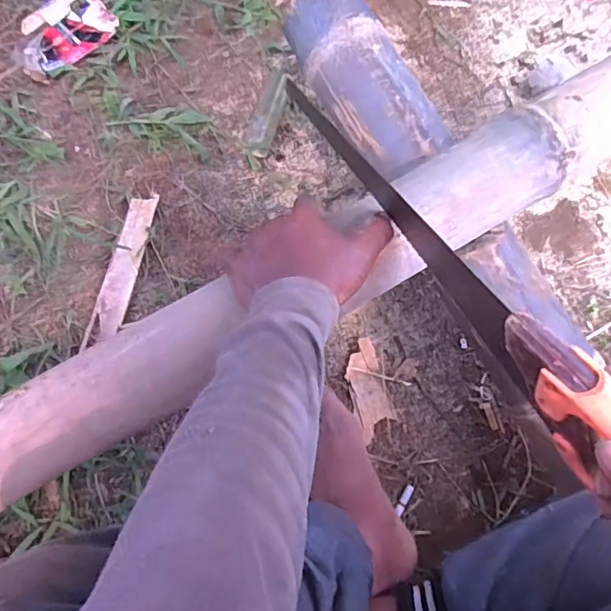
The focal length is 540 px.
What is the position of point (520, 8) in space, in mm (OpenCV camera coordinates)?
(326, -452, 856)

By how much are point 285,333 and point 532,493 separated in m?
0.414

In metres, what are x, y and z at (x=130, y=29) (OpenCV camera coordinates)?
(-0.247, -0.386, 0.765)

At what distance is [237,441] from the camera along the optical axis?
27.3 cm

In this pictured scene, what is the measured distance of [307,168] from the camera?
724 mm

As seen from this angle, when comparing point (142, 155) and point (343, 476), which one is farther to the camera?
point (142, 155)

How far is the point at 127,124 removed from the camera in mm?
710

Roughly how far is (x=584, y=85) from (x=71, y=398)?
530 mm

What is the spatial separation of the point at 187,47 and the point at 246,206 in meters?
0.266

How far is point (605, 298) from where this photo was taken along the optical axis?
0.694 metres

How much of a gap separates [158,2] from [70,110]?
209 mm

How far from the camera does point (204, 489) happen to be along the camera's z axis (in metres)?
0.245

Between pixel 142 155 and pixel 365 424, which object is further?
pixel 142 155

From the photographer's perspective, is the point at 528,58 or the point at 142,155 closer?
the point at 142,155

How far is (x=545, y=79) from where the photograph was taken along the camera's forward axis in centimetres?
76.2

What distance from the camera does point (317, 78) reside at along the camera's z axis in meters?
0.612

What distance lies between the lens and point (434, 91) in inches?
31.27

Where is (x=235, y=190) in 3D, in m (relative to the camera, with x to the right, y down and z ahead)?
(-0.092, -0.149, 0.706)

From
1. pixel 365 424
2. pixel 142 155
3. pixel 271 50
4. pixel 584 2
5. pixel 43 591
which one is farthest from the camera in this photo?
pixel 584 2

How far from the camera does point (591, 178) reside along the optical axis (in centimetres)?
74.6

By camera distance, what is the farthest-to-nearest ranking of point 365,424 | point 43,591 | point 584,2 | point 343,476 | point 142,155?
1. point 584,2
2. point 142,155
3. point 365,424
4. point 343,476
5. point 43,591

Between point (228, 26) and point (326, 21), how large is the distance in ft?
0.860

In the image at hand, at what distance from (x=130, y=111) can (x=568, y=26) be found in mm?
662
